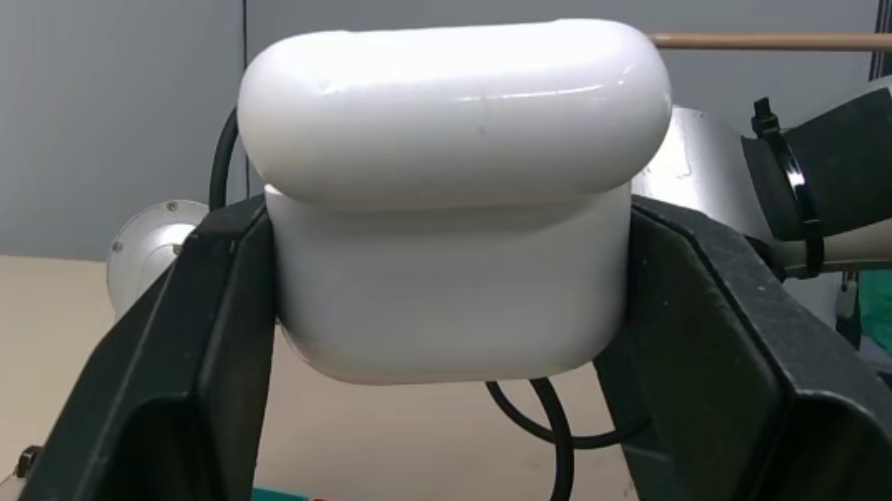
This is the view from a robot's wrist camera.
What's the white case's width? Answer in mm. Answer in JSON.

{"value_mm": 46}

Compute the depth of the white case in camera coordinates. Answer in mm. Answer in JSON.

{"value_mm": 78}

